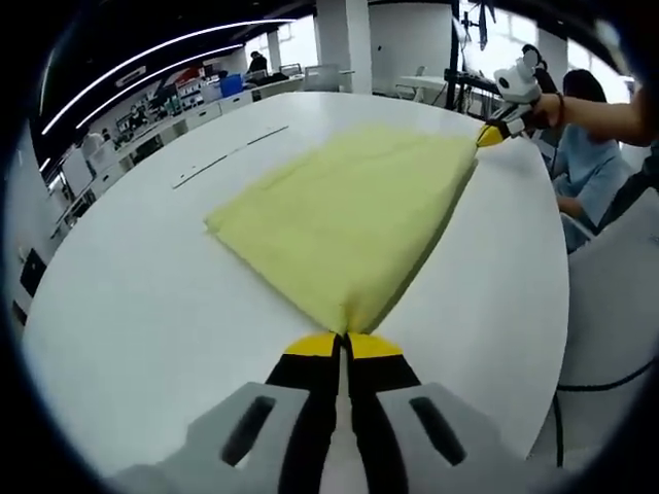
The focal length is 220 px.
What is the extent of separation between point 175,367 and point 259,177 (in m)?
0.25

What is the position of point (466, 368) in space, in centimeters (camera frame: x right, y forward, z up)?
(8.3, 10.5, -8.3)

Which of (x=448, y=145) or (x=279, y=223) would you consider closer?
(x=279, y=223)

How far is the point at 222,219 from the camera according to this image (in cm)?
22.1

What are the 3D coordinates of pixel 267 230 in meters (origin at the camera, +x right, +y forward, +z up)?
(-0.068, 0.197, 0.011)

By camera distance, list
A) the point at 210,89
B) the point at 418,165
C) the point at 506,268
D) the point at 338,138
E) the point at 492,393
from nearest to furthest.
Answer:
the point at 492,393 < the point at 506,268 < the point at 418,165 < the point at 338,138 < the point at 210,89

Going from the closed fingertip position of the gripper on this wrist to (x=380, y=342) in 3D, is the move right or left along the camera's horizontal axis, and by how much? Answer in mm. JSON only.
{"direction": "right", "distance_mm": 23}

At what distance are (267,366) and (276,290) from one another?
2.32 inches

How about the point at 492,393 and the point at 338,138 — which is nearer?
the point at 492,393

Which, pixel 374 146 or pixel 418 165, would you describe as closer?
pixel 418 165

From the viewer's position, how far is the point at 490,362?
104mm

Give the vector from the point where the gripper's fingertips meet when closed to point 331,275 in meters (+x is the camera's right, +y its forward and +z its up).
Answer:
(-0.003, 0.032, 0.026)

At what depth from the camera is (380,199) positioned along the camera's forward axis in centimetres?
21.7

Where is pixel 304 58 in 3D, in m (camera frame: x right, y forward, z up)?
(-0.883, 3.959, 4.607)

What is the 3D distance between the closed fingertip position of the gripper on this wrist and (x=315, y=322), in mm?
20

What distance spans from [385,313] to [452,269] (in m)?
0.07

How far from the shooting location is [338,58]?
126.97 inches

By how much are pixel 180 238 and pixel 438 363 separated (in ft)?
0.93

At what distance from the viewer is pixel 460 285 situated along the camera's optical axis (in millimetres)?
149

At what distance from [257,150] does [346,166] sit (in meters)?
0.20

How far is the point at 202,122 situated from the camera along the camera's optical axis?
1.63m

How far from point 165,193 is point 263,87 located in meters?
2.45

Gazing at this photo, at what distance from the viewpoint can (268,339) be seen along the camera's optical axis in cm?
13.3

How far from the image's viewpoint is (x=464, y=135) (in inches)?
14.75

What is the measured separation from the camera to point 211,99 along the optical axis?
6.387 feet

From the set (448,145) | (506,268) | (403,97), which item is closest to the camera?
(506,268)

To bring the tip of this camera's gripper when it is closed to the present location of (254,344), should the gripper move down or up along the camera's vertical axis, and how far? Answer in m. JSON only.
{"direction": "down", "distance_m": 0.020}
